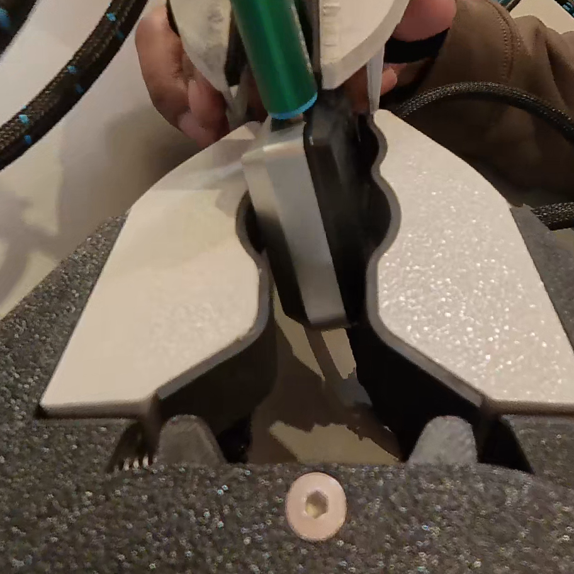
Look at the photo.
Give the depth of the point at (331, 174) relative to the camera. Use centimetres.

8.8 cm.

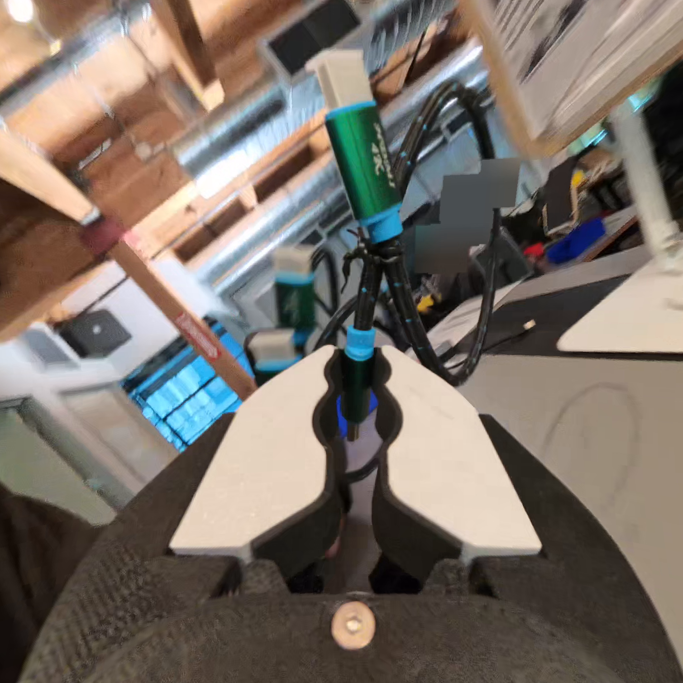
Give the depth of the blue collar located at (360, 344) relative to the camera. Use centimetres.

12.1 cm.

